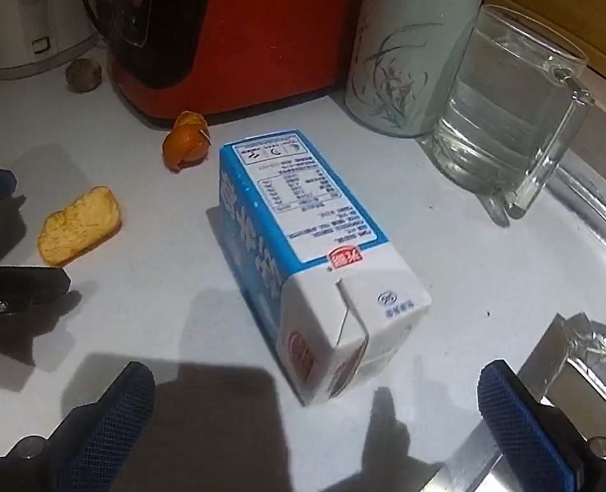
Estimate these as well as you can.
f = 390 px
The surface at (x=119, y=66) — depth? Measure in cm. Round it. 27 centimetres
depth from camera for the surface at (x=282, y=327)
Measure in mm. 152 millimetres
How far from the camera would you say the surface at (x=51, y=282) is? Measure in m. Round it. 0.15 metres
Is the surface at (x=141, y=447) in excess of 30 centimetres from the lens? nope
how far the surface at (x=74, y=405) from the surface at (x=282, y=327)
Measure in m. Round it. 0.10 metres
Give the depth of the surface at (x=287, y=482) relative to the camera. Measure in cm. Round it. 14 centimetres
